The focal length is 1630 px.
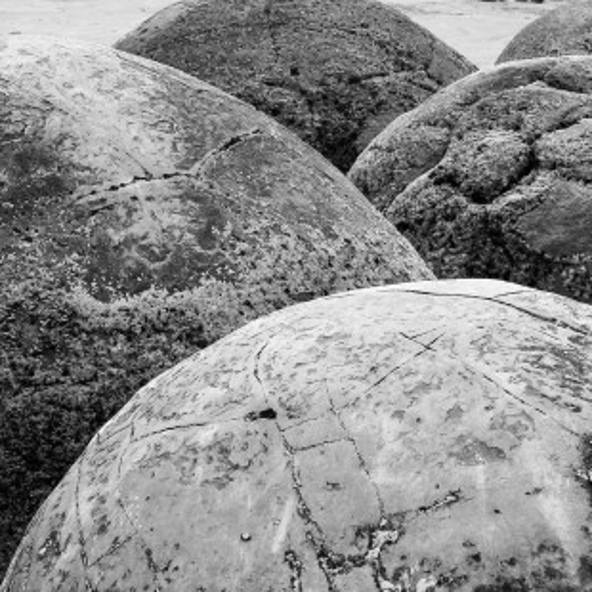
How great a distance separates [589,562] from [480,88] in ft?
15.8

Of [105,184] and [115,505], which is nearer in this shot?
[115,505]

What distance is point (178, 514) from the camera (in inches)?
104

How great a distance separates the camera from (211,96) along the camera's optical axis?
13.5 feet

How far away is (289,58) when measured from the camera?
829cm

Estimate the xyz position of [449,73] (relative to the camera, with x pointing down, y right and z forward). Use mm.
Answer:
(-1171, 808, 8712)

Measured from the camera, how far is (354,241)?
158 inches

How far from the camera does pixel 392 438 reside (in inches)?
102

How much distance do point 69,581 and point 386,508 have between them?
579 mm

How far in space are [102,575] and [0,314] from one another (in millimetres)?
1072

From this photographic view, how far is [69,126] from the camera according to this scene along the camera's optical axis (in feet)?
12.4

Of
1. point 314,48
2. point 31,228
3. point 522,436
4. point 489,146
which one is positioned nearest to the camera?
point 522,436

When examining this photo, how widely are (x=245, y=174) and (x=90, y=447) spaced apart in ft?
3.71

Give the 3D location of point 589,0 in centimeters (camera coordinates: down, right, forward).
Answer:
(-168, 167, 949)

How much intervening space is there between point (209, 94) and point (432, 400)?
5.61 ft

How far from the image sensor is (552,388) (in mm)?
2660

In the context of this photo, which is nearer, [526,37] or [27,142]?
[27,142]

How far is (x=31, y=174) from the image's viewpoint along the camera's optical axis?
3716 mm

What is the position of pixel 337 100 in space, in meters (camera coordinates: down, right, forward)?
(-0.99, 0.21, 8.34)

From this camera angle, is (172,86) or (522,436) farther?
(172,86)

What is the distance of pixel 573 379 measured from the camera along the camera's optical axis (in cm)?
269

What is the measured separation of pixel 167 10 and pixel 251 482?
6295mm

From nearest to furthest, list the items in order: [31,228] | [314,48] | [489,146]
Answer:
1. [31,228]
2. [489,146]
3. [314,48]
